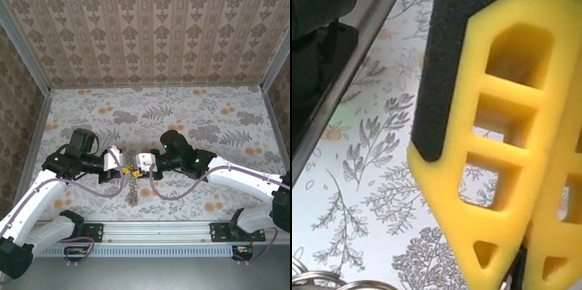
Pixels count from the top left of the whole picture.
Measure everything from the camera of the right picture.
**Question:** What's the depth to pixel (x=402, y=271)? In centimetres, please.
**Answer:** 31.1 cm from the camera.

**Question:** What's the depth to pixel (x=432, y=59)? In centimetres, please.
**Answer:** 7.8 cm from the camera.

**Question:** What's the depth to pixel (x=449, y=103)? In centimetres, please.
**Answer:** 7.9 cm from the camera.

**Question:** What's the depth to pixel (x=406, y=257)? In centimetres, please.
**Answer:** 31.9 cm from the camera.

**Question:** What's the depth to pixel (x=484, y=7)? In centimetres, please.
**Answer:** 7.5 cm from the camera.

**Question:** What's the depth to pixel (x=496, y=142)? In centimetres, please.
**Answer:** 8.1 cm from the camera.

